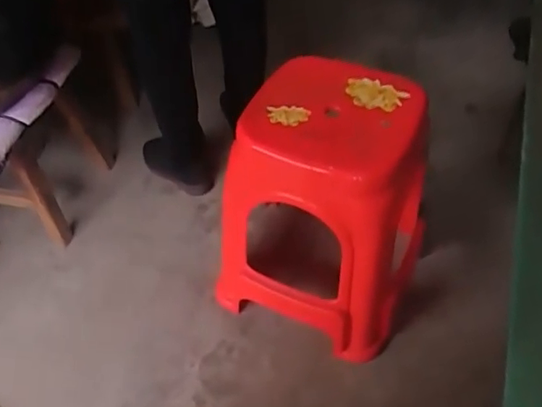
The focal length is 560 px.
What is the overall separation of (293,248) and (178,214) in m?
0.317

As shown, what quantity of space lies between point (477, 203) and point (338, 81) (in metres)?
0.737

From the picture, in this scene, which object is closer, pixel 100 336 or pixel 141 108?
pixel 100 336

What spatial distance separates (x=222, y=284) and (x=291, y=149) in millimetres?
377

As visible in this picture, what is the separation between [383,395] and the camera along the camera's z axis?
106.4 centimetres

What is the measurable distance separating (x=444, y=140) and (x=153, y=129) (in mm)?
785

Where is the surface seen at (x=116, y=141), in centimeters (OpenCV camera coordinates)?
(-42.6, -17.0, 152.1)

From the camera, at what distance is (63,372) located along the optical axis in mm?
1193

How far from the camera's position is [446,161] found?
1509 mm

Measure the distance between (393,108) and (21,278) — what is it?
0.989m

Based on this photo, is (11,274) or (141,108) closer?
(11,274)

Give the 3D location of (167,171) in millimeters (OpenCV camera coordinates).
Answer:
(-281, -87, 1507)

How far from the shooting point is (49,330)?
1.264m

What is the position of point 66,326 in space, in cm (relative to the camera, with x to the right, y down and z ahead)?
(-47.0, 28.1, 126.2)

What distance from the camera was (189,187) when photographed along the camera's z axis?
1.441 meters

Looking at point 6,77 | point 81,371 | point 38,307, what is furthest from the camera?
point 38,307

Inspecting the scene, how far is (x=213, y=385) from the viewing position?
110.8cm

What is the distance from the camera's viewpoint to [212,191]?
54.23 inches

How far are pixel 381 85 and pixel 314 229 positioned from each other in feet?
1.470

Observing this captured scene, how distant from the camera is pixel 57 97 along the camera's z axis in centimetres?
141.1

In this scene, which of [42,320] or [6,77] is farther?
[42,320]

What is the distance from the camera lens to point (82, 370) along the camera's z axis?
1189 millimetres

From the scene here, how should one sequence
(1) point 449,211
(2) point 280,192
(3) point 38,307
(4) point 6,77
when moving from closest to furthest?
(2) point 280,192 → (4) point 6,77 → (3) point 38,307 → (1) point 449,211
